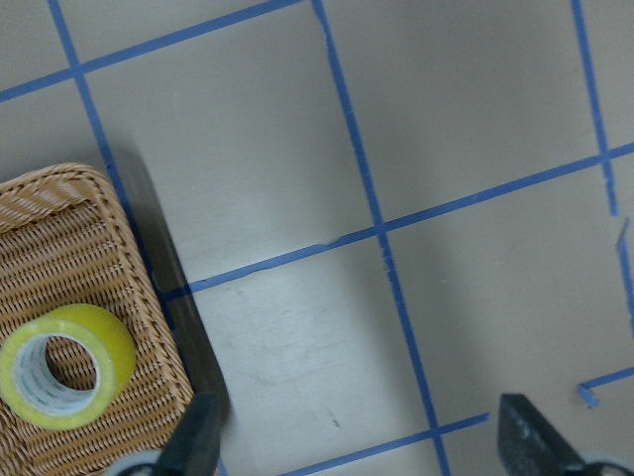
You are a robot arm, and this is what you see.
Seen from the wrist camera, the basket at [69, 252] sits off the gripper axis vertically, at 1.2 cm up.
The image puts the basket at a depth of 46.7 cm.
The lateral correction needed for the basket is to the left.
